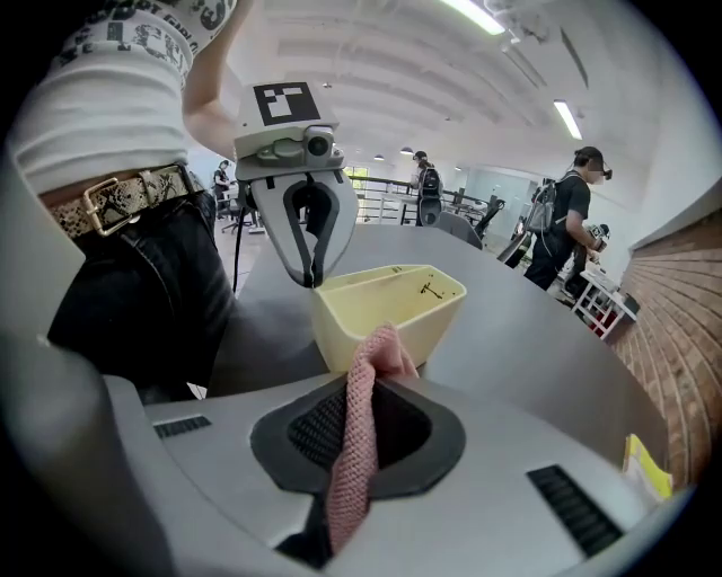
Point [284, 144] sits 12 centimeters from the camera.
Point [284, 144] and point [450, 215] are 134 centimeters apart.
Along the camera's viewing axis, point [267, 192] is 12 centimeters out.
As far as I can tell, point [440, 301] is 17 centimeters from the camera.
The estimated depth of point [297, 171] from the camera is 13 centimeters.
The camera is separated from point [450, 215] by 116 centimeters.
